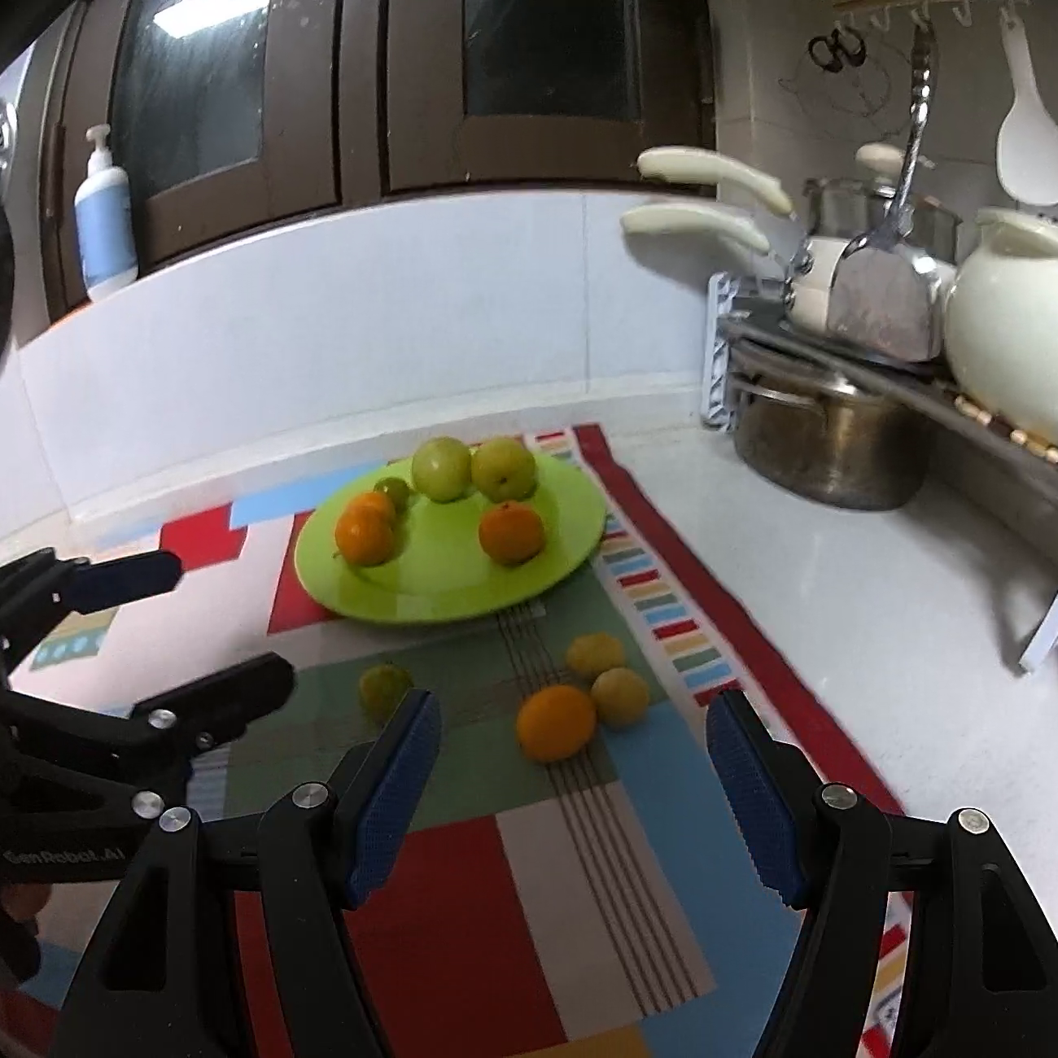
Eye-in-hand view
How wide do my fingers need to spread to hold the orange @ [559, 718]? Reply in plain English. The real-world width of the orange @ [559, 718] is close to 35 mm.
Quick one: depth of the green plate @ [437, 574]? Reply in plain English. The depth of the green plate @ [437, 574] is 312 mm.
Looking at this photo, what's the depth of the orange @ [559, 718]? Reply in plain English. From where the picture was taken, the orange @ [559, 718] is about 197 mm away.
